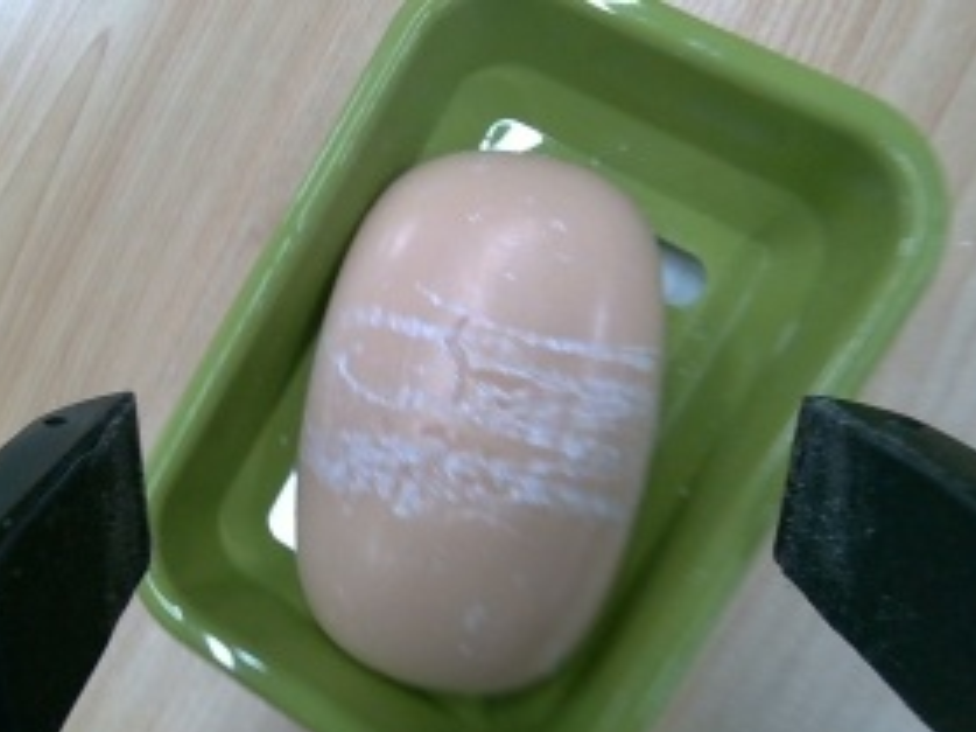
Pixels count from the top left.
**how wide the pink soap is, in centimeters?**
5.5 cm

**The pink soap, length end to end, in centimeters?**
Roughly 8.7 cm at its longest.

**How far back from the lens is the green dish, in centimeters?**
Somewhere near 11.3 cm.

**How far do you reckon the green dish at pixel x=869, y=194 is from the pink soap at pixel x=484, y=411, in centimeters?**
I get 6.6 cm.

